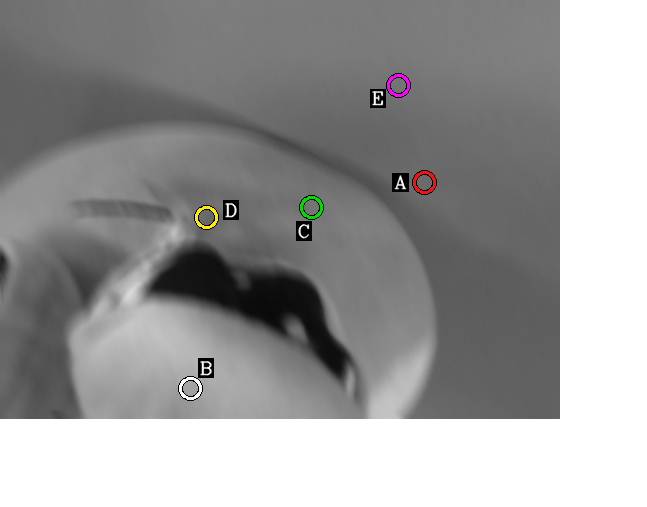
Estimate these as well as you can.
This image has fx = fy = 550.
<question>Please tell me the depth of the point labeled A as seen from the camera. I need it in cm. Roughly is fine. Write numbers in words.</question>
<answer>Twenty-five centimetres.</answer>
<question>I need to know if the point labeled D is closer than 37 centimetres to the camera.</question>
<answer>Yes.</answer>
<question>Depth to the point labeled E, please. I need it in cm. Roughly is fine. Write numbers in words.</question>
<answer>Twenty-three centimetres.</answer>
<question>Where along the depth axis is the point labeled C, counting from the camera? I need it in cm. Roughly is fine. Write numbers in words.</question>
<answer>Twenty-two centimetres.</answer>
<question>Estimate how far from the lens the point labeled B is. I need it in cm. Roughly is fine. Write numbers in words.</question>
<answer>Eleven centimetres.</answer>
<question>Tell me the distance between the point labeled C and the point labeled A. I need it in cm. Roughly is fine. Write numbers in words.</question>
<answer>Six centimetres.</answer>
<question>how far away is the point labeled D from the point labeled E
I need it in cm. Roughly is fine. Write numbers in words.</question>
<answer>Ten centimetres.</answer>
